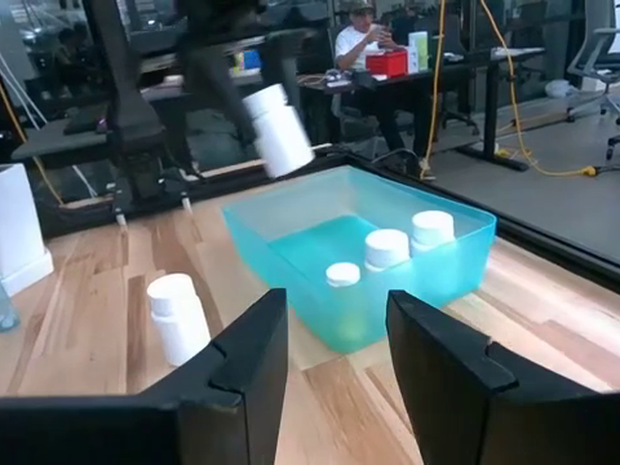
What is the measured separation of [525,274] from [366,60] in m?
2.425

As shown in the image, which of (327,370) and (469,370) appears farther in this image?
(327,370)

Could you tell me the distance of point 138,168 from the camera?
677mm

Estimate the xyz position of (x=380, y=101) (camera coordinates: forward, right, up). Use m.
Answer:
(2.754, 0.462, 0.863)

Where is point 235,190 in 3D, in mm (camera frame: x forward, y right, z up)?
(776, -138, 78)

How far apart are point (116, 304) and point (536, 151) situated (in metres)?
3.797

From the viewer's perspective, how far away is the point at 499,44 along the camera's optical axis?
10.368 ft

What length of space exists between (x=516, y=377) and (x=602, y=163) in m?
3.768

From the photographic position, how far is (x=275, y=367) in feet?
0.273

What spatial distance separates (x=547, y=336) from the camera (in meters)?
0.330

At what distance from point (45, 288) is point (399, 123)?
294.3 centimetres

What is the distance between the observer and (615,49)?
12.191 feet

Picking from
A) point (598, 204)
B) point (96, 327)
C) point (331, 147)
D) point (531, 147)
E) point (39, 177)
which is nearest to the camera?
point (96, 327)

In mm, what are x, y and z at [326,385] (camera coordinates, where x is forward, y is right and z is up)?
(314, 12, -115)

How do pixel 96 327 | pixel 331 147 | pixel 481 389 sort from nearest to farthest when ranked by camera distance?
pixel 481 389 < pixel 96 327 < pixel 331 147

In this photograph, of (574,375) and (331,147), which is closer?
(574,375)

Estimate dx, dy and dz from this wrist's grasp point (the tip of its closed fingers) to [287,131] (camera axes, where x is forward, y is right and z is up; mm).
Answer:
(235, -28, 102)

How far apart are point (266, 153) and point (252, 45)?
0.331ft

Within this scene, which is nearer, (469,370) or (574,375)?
(469,370)

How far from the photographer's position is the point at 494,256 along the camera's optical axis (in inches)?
17.52

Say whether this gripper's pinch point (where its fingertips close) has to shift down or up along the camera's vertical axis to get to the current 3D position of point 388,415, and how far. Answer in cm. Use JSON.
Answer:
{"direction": "down", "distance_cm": 10.6}

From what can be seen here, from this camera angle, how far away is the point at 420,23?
310.3cm

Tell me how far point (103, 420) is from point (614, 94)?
198.39 inches

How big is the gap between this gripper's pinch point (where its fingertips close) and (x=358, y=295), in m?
0.212

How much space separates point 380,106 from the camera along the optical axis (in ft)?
9.122

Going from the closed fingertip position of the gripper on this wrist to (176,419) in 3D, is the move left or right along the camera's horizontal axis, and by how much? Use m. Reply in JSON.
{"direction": "left", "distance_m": 0.021}

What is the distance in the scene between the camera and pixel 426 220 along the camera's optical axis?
376 mm
